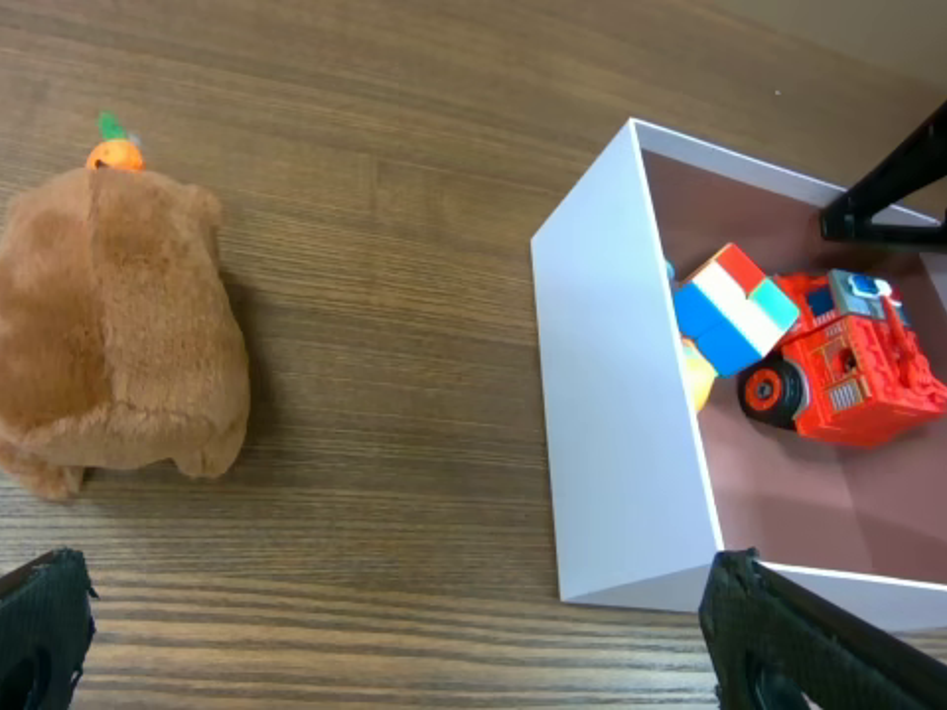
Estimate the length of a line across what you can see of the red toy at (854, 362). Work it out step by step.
Real size ≈ 8.2 cm
Opposite edges: (829, 440), (882, 281)
Size in pixels = sqrt((882 - 829)^2 + (440 - 281)^2) = 168 px
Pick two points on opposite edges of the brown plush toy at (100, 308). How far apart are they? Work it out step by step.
Real size ≈ 9.1 cm
Opposite edges: (80, 170), (123, 468)
Size in pixels = sqrt((123 - 80)^2 + (468 - 170)^2) = 301 px
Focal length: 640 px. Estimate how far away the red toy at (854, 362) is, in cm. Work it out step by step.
Depth = focal length * real size / size in pixels = 640 * 8.2 / 168 = 31.2 cm
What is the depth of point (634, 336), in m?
0.239
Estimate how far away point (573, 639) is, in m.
0.257
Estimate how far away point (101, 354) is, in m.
0.171
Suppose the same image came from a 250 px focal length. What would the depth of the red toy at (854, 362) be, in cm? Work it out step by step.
Depth = focal length * real size / size in pixels = 250 * 8.2 / 168 = 12.2 cm
